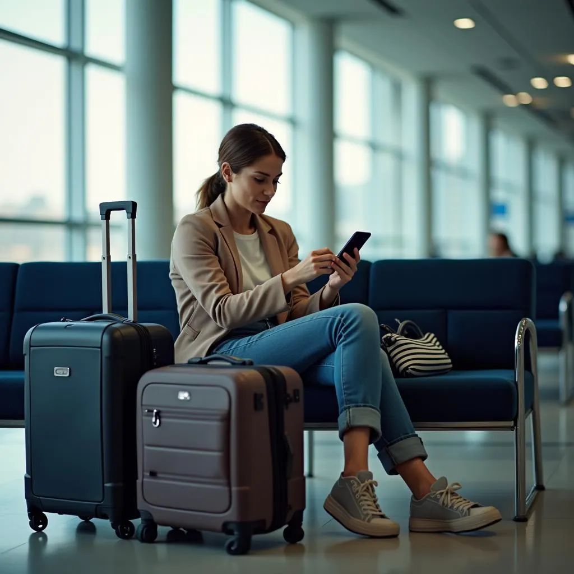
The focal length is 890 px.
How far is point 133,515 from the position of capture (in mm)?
2434

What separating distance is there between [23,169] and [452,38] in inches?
243

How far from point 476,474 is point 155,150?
3.71 metres

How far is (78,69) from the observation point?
6238 millimetres

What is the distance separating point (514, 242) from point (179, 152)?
1447 centimetres

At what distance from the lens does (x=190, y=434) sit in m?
2.25

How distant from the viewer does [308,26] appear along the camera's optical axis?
934 centimetres

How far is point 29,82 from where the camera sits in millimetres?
5824

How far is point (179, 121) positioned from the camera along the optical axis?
295 inches

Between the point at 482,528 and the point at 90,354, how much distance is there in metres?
1.17

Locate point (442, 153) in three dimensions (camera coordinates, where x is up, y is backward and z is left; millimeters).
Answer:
(2241, -14945, -2608)

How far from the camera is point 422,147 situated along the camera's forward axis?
1257 cm

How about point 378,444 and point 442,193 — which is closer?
point 378,444

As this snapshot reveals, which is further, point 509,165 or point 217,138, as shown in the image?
point 509,165

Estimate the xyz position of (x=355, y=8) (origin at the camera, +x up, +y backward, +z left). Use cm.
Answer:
(281, -900, -69)

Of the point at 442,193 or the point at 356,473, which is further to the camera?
the point at 442,193

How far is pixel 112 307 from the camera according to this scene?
3.22m

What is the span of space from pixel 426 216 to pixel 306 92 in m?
4.05

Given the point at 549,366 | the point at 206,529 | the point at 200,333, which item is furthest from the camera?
the point at 549,366

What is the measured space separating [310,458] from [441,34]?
7.82 m

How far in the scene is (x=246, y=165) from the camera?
2.65 m

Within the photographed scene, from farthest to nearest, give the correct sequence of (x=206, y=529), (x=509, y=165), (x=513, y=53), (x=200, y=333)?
(x=509, y=165) → (x=513, y=53) → (x=200, y=333) → (x=206, y=529)

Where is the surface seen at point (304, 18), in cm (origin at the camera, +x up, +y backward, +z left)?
(279, -928, -18)
